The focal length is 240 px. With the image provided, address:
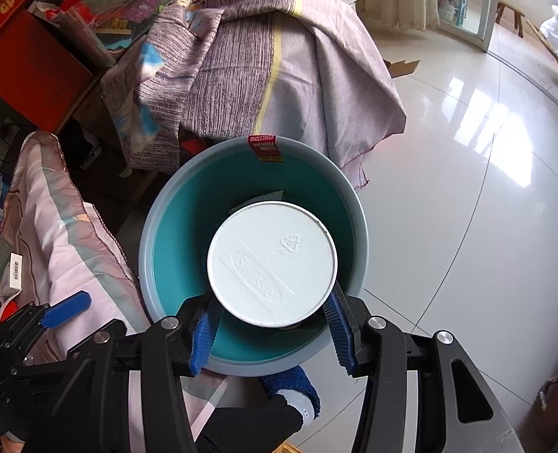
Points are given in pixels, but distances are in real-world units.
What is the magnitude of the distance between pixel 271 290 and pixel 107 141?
65.5 centimetres

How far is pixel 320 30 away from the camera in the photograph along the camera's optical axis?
255 millimetres

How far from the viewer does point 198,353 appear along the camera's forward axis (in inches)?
2.71

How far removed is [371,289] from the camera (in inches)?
22.15

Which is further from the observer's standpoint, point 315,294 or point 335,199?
point 335,199

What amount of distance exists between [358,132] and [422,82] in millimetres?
636

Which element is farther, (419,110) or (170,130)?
(419,110)

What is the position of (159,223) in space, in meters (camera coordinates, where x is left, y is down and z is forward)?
(0.138, -0.003, 0.251)

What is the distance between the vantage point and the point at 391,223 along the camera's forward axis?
0.600m

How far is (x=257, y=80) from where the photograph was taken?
25.7 centimetres

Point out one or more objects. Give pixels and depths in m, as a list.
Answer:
- white Swisse bottle (272, 263): 0.090 m
- tiled floor (471, 209): 0.534 m

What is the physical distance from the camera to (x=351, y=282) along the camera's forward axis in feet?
0.575

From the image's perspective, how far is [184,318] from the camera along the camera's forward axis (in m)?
0.081

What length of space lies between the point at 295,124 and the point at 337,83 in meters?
0.103

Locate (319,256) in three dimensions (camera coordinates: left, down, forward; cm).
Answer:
(-1.6, 1.2, 9.1)

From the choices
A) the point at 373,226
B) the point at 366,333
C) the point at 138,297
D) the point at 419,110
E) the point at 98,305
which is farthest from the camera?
the point at 419,110

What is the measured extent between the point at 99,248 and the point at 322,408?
61.2 cm

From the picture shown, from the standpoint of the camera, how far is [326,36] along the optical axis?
260 mm
